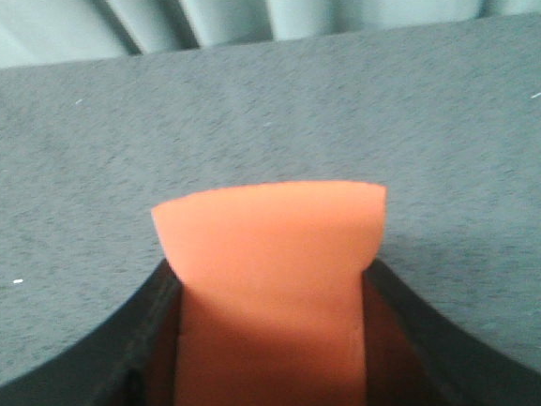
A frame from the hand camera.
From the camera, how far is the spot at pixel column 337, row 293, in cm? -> 10.5
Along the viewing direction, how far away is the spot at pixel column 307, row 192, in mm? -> 107
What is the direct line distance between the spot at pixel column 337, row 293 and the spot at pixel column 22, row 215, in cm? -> 37.8
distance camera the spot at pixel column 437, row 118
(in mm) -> 372
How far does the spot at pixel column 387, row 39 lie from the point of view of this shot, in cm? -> 42.2
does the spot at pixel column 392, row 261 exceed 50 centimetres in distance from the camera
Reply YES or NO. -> NO.
